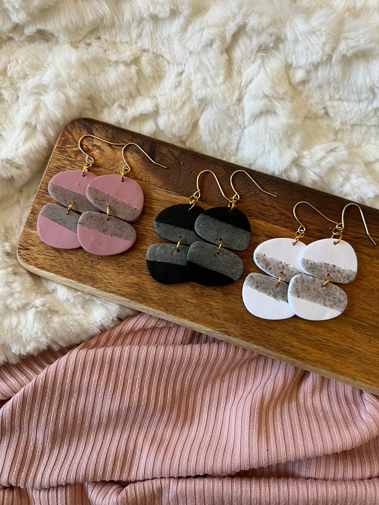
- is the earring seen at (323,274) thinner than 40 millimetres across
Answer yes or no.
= Yes
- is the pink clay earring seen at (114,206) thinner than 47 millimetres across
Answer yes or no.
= Yes
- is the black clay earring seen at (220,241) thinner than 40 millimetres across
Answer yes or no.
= Yes
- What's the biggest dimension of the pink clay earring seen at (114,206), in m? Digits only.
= 0.053
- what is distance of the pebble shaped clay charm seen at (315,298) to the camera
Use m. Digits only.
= 0.190
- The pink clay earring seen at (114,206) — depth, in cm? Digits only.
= 19.9
